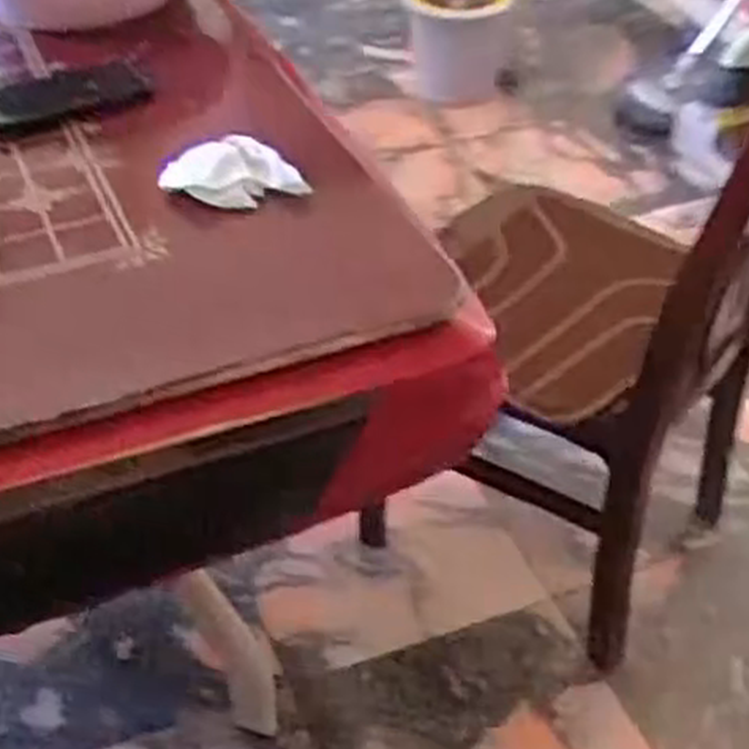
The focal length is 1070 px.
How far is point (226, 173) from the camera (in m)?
0.909
